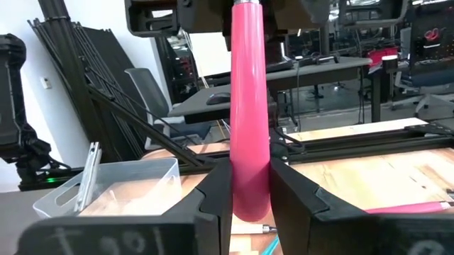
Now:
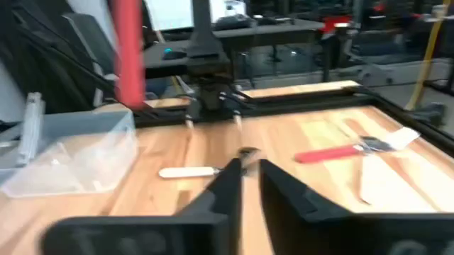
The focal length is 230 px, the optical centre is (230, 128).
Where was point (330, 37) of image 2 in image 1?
[377, 71]
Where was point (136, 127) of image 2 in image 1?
[181, 174]
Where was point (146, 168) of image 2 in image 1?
hidden
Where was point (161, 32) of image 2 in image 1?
[205, 78]
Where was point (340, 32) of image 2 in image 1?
[388, 65]
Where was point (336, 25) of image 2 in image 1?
[383, 59]
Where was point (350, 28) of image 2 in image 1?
[398, 60]
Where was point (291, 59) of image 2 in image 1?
[334, 95]
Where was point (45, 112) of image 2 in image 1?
[100, 162]
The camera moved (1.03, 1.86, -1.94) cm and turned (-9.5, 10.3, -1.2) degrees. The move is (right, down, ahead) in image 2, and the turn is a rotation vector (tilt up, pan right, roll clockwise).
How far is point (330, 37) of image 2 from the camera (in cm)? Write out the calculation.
In image 1: (377, 71)
Lens distortion: small
Corrected for the turn = (377, 71) rotated by (9.5, -10.3, 1.2) degrees = (332, 38)
Disparity in x = 332 - 330 = 2 px, too small to triangulate
Estimated depth ≈ 214.2 cm
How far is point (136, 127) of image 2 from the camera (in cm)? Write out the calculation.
In image 1: (181, 174)
Lens distortion: small
Corrected for the turn = (181, 174) rotated by (9.5, -10.3, 1.2) degrees = (136, 135)
Disparity in y = 135 - 127 = 8 px, too small to triangulate
Estimated depth ≈ 52.9 cm
